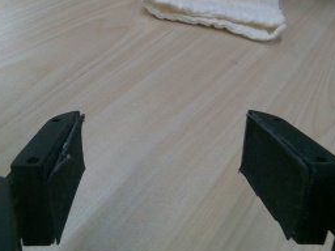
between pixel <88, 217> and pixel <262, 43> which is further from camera Looks like pixel <262, 43>.
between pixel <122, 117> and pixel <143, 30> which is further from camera Looks like pixel <143, 30>.
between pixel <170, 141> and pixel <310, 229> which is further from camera Looks like pixel <170, 141>.
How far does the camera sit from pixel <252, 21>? Roughly 26.7 cm from the viewpoint.
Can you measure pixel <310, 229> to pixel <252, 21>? About 23.0 cm, straight-line.
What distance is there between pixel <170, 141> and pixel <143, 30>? Looks like 11.1 cm.
